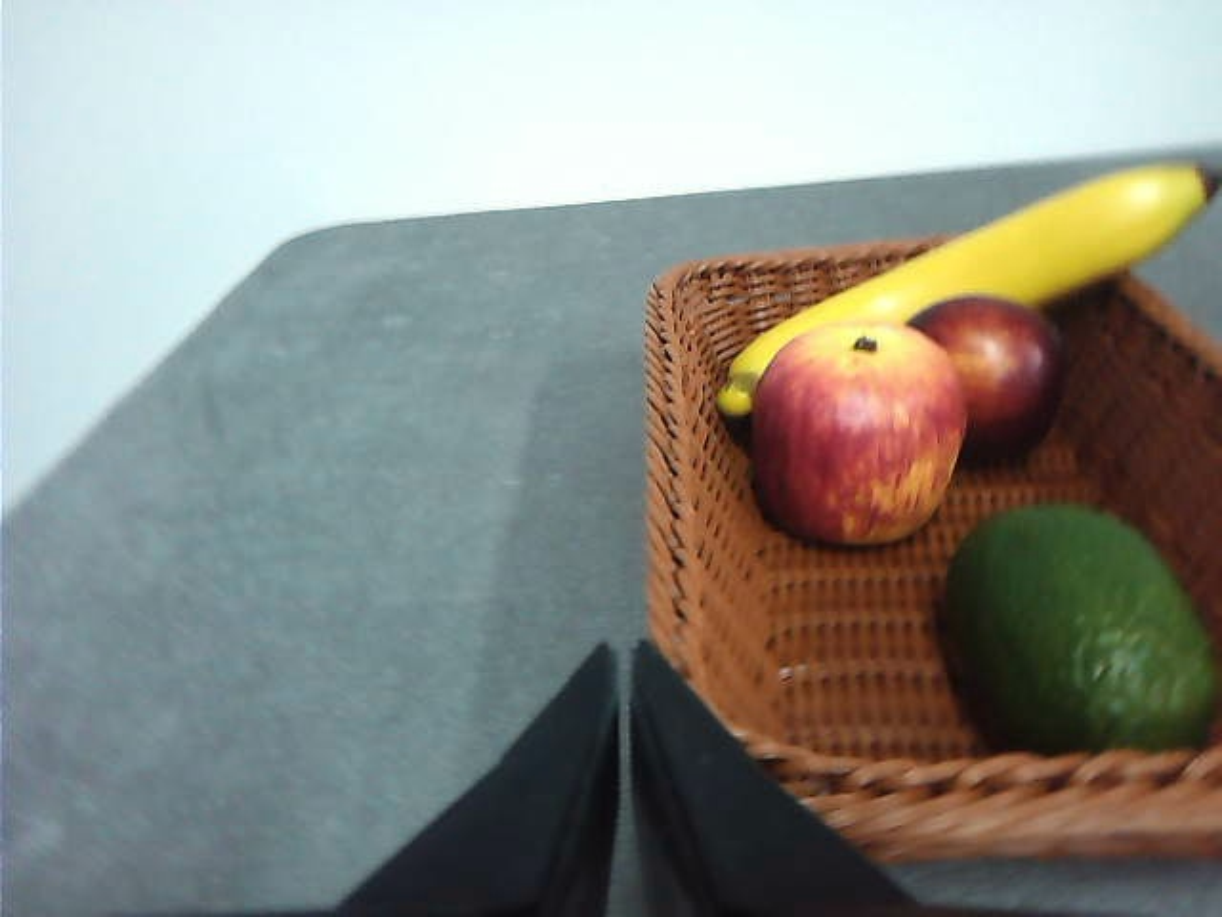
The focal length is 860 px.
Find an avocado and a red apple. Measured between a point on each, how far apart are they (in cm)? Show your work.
Avocado: pixel (1079, 648), depth ≈ 19.8 cm
Red apple: pixel (860, 415), depth ≈ 26.8 cm
Offset across the image ≈ 6.5 cm
Depth offset = 26.8 - 19.8 = 7.0 cm
Total distance = √(offset across the image² + depth offset²) = √(6.5² + 7.0²) = 9.6 cm
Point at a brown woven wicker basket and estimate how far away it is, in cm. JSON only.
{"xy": [808, 644], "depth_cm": 27.0}
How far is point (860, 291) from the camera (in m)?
0.356
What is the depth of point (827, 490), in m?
0.280
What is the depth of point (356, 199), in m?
0.679
